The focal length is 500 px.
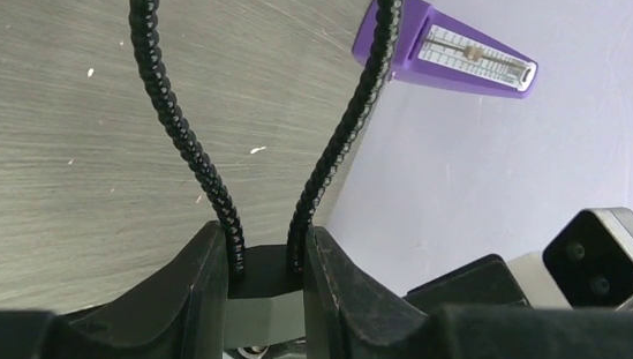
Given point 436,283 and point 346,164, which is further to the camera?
point 346,164

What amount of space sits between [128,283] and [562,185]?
583 millimetres

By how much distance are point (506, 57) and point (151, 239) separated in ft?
1.408

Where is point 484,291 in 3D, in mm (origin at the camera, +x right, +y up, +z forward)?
(76, -51, 234)

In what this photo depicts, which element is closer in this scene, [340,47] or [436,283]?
[436,283]

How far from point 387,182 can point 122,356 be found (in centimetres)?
77.5

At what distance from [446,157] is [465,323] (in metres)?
0.761

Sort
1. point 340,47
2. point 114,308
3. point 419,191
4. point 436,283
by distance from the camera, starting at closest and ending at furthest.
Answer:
point 114,308 < point 436,283 < point 340,47 < point 419,191

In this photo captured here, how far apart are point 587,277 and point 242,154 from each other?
339 millimetres

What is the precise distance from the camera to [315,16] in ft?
1.690

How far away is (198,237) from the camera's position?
12.5 centimetres

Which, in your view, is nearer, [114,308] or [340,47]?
[114,308]

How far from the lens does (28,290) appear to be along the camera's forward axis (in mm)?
335

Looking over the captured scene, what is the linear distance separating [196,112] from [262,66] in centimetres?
8.9

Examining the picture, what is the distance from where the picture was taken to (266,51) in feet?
1.527

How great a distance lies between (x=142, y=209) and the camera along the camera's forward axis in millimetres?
404

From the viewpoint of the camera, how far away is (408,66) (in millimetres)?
608

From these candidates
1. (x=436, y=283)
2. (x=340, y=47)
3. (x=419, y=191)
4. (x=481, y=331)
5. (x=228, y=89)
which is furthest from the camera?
(x=419, y=191)

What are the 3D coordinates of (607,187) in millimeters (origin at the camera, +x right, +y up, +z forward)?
(382, -10, 692)

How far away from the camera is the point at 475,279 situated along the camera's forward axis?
23.8 cm

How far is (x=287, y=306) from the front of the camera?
140 mm

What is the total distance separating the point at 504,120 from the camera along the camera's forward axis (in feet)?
2.427

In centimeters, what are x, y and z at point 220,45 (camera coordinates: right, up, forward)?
(-8.0, 11.1, 40.5)
